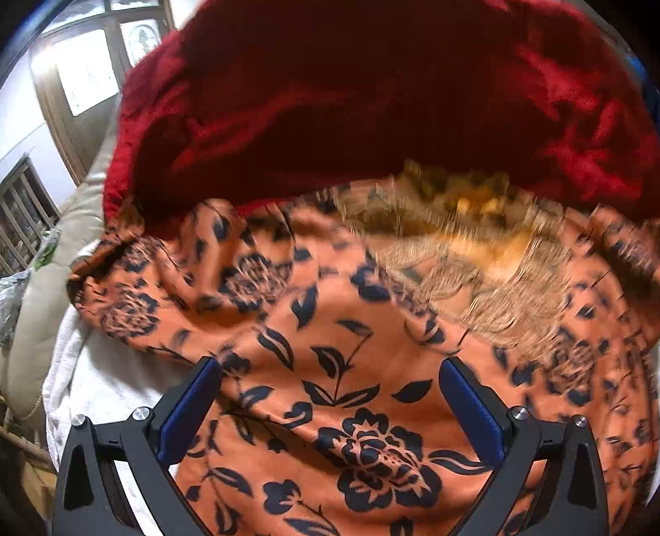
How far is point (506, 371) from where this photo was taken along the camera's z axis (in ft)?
0.393

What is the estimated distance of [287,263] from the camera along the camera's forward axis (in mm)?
215

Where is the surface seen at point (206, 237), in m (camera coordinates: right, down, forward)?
(-0.112, -0.029, 0.215)

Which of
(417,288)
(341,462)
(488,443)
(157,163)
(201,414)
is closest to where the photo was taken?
(488,443)

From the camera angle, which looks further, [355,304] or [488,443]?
[355,304]

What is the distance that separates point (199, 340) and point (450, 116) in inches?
12.43

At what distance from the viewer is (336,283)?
152 mm

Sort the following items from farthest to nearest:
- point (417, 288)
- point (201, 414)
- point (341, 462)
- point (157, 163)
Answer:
point (157, 163), point (417, 288), point (341, 462), point (201, 414)

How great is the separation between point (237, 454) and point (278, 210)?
22.1cm

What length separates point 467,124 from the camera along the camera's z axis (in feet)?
0.721

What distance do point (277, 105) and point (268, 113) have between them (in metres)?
0.014

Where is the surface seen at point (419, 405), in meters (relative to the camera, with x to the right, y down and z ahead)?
(0.048, 0.073, 0.118)

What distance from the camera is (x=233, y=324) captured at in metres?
0.181

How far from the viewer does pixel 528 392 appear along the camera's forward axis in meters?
0.108

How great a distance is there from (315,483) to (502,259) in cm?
22.2

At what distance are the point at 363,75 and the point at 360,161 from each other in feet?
0.338

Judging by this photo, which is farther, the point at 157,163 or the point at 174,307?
the point at 157,163

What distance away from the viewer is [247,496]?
9.5 cm

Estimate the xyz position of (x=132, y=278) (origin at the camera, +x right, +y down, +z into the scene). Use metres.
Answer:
(-0.212, 0.008, 0.218)

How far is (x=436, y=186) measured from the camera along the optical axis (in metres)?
0.245

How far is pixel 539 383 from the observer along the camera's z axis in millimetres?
109

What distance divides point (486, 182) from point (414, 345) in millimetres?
222

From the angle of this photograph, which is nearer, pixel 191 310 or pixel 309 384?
pixel 309 384
